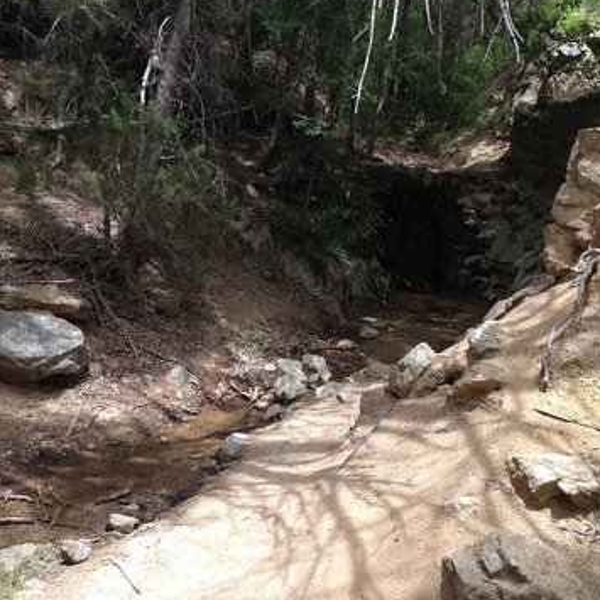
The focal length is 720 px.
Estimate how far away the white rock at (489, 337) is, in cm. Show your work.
Opposite edges: (466, 339), (507, 339)
True size ≈ 27.9 cm
Size in the image = 507 − 466 = 41 px
Distance = focal length × true size / size in the image = 720 × 27.9 / 41 = 490.0 cm
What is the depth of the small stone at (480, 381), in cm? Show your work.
Opposite edges: (449, 394), (503, 369)
True size ≈ 37.7 cm
Size in the image = √((503 − 449)² + (394 − 369)²) = 60 px
Distance = focal length × true size / size in the image = 720 × 37.7 / 60 = 452.4 cm
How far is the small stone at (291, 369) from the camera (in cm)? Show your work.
Opposite edges: (275, 378), (307, 378)
True size ≈ 35.8 cm
Size in the image = 307 − 275 = 32 px
Distance = focal length × true size / size in the image = 720 × 35.8 / 32 = 805.5 cm
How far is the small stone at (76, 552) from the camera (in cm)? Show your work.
Opposite edges: (59, 552), (92, 552)
True size ≈ 18.7 cm
Size in the image = 92 − 59 = 33 px
Distance = focal length × true size / size in the image = 720 × 18.7 / 33 = 408.0 cm
